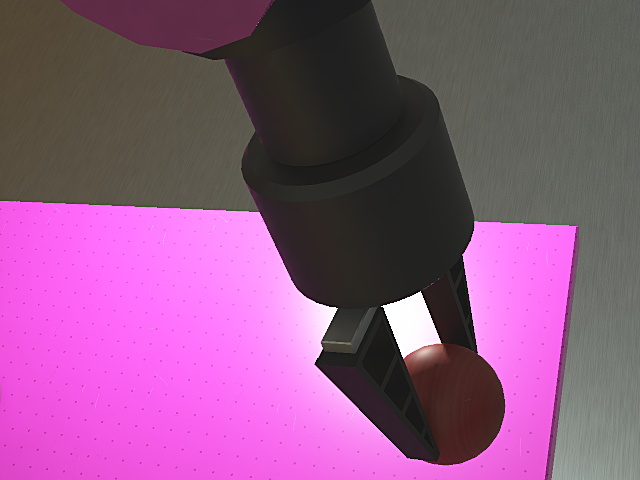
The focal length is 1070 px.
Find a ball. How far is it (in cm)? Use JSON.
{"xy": [457, 399], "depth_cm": 47.5}
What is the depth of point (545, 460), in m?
0.804
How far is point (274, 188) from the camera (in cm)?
39.1
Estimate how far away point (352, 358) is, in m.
0.408
